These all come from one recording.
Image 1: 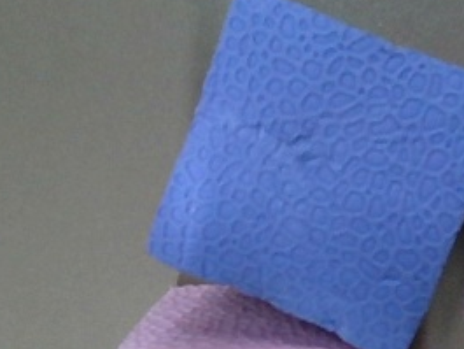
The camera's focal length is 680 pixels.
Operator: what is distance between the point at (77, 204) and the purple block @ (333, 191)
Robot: around 10.2 cm
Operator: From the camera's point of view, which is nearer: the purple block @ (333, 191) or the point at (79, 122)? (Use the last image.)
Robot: the purple block @ (333, 191)
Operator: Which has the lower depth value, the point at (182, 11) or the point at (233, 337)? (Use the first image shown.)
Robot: the point at (233, 337)
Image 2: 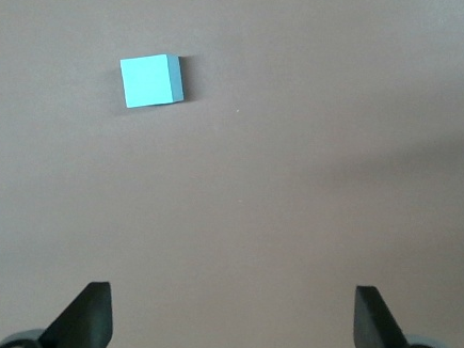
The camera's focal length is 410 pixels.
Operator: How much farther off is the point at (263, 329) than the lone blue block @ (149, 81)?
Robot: around 11.9 cm
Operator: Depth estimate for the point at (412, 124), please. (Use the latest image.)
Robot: around 53.7 cm
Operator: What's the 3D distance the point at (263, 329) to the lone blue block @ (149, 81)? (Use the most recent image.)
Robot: around 39.3 cm
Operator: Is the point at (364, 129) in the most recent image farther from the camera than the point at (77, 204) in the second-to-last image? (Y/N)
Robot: Y
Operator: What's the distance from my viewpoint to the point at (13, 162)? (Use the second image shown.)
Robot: around 61.8 cm
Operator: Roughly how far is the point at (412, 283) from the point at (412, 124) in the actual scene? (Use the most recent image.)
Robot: around 22.9 cm
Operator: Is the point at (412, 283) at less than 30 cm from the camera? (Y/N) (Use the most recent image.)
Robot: N
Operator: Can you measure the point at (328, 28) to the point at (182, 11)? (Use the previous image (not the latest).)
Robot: around 7.7 cm
